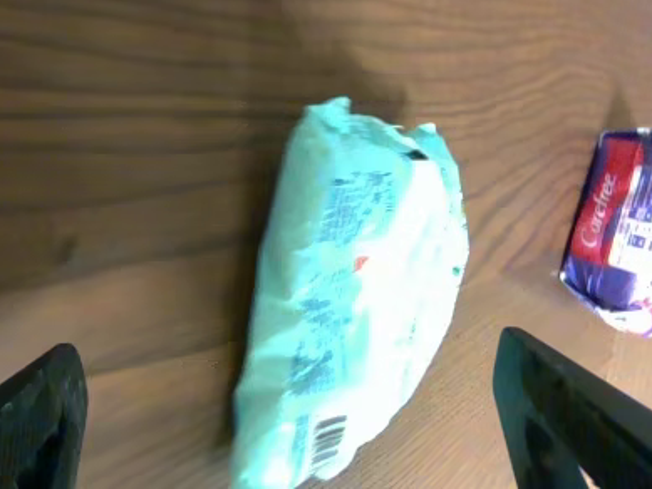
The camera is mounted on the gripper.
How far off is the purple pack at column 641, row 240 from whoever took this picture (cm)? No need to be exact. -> 36
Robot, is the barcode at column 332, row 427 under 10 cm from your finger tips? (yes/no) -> yes
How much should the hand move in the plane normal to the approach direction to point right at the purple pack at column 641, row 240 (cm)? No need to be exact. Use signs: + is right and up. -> 24, -11
